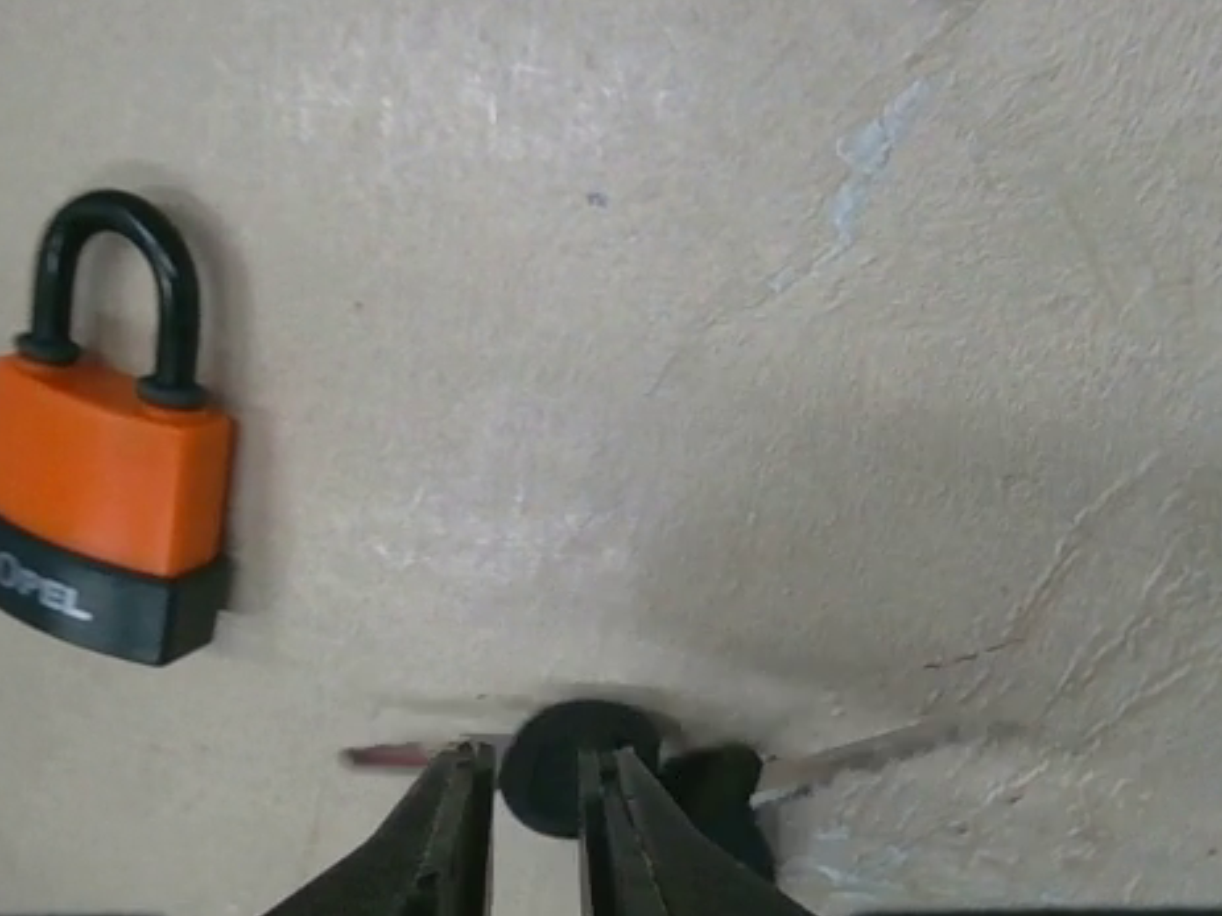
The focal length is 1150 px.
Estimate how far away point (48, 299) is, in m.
0.186
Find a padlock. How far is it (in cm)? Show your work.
Position in the image: (93, 558)
Edge pixels: (91, 647), (113, 191)
Size in pixels = sqrt((113 - 91)^2 + (647 - 191)^2) = 457 px
True size: about 7.3 cm
Depth = focal length * true size / size in pixels = 1150 * 7.3 / 457 = 18.4 cm
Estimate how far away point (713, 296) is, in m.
0.155
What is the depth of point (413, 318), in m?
0.174
